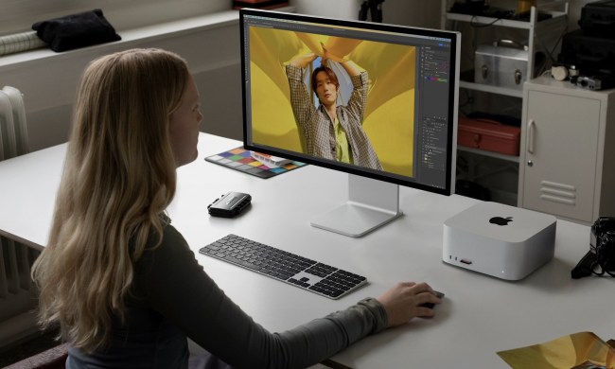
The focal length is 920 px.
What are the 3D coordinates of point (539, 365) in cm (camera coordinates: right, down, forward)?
(41, 32, 162)

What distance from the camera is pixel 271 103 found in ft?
7.60

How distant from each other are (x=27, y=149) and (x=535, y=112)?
6.44 ft

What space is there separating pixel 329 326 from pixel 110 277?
419 millimetres

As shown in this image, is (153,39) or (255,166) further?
(153,39)

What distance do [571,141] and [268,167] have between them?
59.8 inches

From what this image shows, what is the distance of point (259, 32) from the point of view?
2.28 m

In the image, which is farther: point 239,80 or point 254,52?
point 239,80

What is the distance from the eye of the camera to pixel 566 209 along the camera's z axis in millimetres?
3725

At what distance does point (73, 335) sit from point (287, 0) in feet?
8.86

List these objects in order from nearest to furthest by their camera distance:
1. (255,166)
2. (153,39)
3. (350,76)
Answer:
(350,76) → (255,166) → (153,39)

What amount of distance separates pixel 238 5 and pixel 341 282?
230 cm

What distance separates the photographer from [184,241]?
160cm

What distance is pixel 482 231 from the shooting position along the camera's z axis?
1955 millimetres

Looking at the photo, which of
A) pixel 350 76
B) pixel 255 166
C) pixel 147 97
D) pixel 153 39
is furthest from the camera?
pixel 153 39

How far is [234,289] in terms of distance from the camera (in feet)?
6.40

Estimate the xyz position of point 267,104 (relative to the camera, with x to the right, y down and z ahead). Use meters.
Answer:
(-0.10, -0.20, 2.33)

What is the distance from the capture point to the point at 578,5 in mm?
3969

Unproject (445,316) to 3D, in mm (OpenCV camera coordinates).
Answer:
(270, 259, 1799)

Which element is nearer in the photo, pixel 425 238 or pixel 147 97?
pixel 147 97

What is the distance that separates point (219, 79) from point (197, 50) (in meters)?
0.21

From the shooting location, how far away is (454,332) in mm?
1735

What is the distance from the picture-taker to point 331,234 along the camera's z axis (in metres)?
2.20
